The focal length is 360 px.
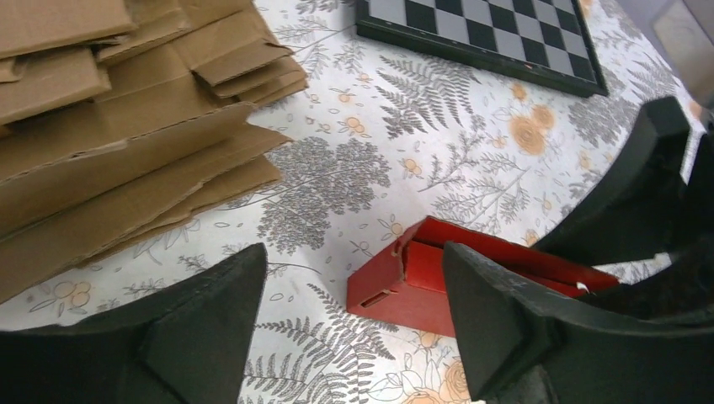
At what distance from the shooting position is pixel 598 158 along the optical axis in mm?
405

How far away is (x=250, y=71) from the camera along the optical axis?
0.212 meters

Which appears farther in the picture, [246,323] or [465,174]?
[465,174]

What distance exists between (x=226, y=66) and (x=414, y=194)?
168 mm

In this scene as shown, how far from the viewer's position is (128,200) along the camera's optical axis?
18.4cm

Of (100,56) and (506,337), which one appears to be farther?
(100,56)

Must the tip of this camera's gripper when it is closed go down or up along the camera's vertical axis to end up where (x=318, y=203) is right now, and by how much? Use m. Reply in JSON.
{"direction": "up", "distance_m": 0.021}

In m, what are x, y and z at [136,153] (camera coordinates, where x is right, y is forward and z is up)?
(-0.100, 0.162, 0.024)

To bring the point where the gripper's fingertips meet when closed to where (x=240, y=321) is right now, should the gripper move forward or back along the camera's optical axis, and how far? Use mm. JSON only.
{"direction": "back", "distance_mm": 32}

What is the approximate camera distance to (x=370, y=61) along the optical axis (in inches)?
13.15

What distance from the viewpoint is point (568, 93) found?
42.9 cm

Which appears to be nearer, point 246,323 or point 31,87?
point 246,323

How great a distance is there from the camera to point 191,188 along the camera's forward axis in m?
0.175

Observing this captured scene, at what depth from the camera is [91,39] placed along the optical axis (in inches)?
6.70

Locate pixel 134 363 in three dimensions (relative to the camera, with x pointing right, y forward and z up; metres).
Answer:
(-0.039, 0.062, -0.027)

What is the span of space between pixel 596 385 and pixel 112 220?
0.193 m

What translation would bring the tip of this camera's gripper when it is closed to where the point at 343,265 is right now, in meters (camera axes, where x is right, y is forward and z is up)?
(-0.009, 0.108, -0.024)

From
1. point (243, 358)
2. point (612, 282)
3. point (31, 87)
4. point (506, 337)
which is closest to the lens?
point (506, 337)

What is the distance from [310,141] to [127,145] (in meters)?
0.150

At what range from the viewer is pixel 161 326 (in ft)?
0.231

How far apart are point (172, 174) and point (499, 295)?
0.587 ft

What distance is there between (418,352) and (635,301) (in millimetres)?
147

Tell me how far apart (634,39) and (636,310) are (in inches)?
22.78

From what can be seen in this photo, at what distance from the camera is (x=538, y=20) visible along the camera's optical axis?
16.65 inches

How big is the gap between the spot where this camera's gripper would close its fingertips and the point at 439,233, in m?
0.053

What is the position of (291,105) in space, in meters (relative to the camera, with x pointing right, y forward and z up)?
(-0.053, 0.287, 0.080)

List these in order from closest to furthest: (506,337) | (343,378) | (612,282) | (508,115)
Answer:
1. (506,337)
2. (612,282)
3. (343,378)
4. (508,115)
